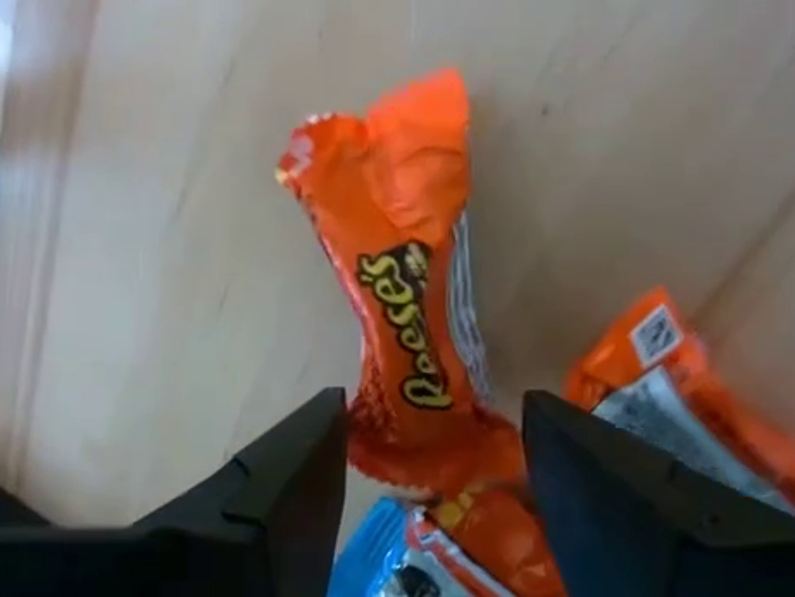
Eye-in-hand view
### Side of the orange wrapper at (647, 344) with respect to the end effector: left or right?
right

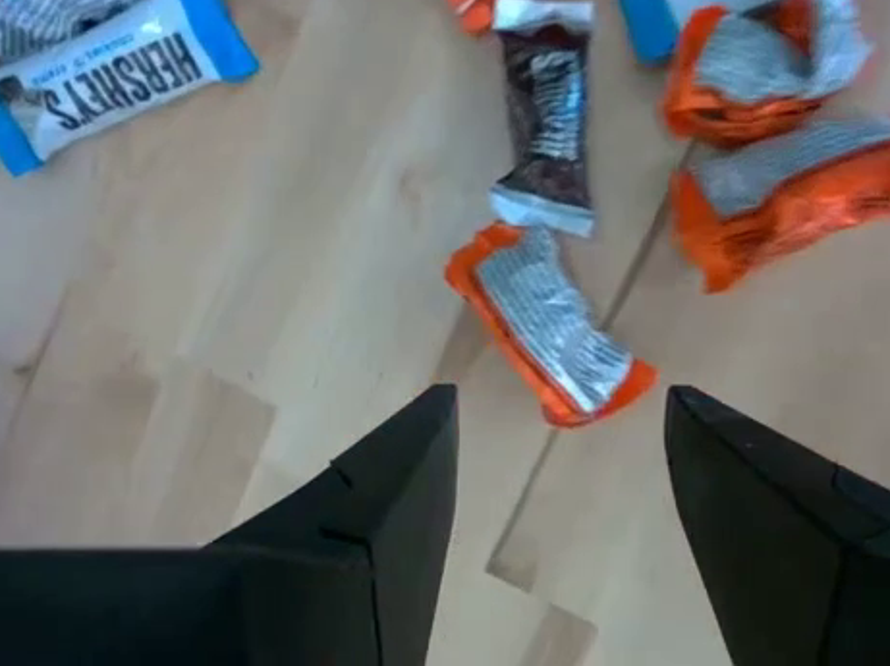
### Side of the orange-wrapped candy at (844, 172) with respect to the end effector: left or right?
right

